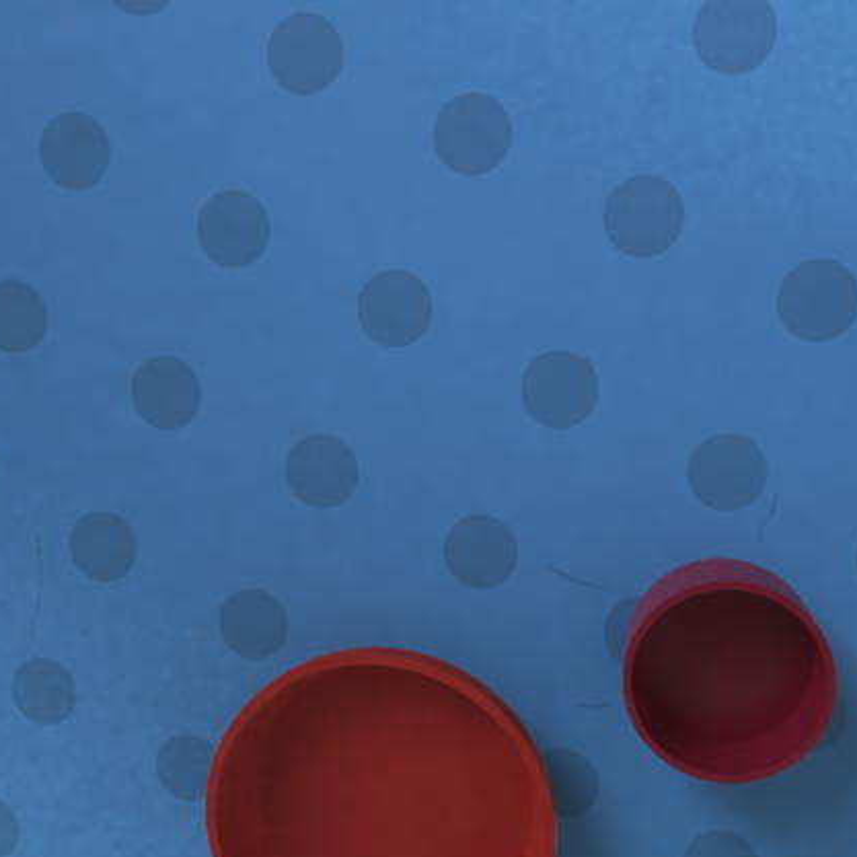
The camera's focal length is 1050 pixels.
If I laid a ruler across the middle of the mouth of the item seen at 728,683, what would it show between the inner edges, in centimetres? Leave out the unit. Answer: 3
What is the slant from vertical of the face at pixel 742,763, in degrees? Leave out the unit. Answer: 1
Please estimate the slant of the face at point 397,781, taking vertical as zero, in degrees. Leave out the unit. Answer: 90
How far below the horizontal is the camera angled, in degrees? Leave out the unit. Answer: 77
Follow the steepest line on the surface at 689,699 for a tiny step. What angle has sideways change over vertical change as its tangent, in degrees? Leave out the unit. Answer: 90
